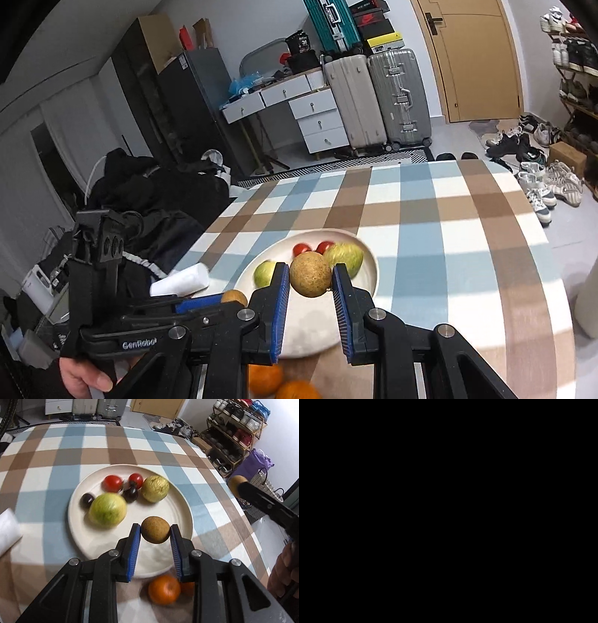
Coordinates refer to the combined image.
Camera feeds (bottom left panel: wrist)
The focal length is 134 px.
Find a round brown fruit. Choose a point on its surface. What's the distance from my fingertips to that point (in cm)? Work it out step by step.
Where the fingertips would meet: pixel (154, 527), depth ≈ 13.1 cm
Round brown fruit: pixel (155, 532), depth ≈ 12.4 cm
Forward = object depth − fingertip depth = 12.4 − 13.1 = -0.7 cm
Right of the fingertips ≈ 0.1 cm
Down from the fingertips ≈ 0.2 cm
Straight-line distance = √(forward² + right² + down²) = √((-0.7)² + 0.1² + 0.2²) = 0.7 cm
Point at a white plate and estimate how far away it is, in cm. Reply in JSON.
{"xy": [180, 508], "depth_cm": 27.9}
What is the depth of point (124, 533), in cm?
21.5
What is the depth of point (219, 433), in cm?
167.6
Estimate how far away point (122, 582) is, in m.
0.163
